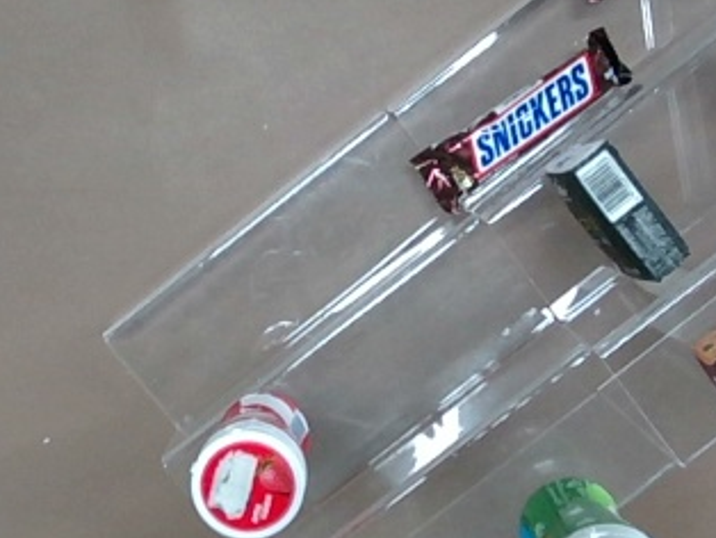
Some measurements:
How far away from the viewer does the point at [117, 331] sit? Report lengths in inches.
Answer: 23
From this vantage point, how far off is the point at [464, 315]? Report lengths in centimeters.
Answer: 59
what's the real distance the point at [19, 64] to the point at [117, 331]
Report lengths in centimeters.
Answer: 18
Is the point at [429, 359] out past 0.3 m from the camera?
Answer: yes
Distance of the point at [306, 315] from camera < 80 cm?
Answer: yes
